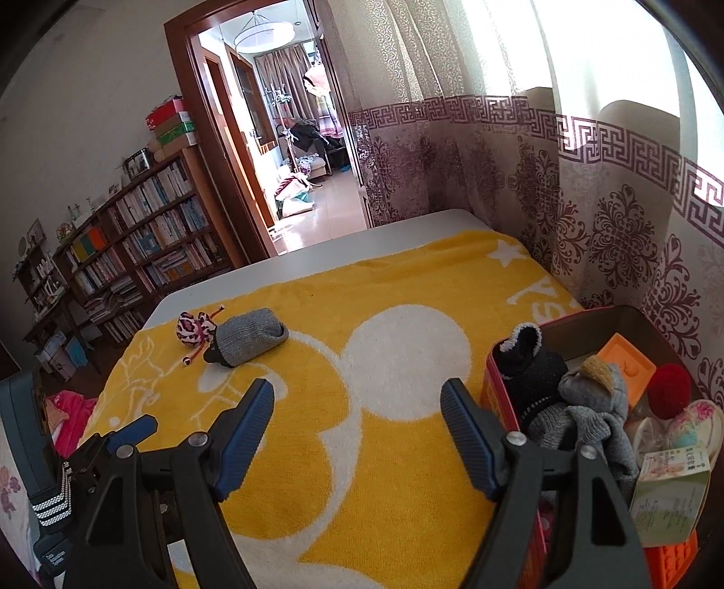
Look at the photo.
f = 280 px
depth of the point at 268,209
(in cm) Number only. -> 274.6
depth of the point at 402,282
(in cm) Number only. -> 38.6
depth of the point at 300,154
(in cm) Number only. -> 393.7
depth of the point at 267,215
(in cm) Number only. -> 272.5
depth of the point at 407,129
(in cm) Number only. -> 49.7
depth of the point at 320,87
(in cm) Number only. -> 247.5
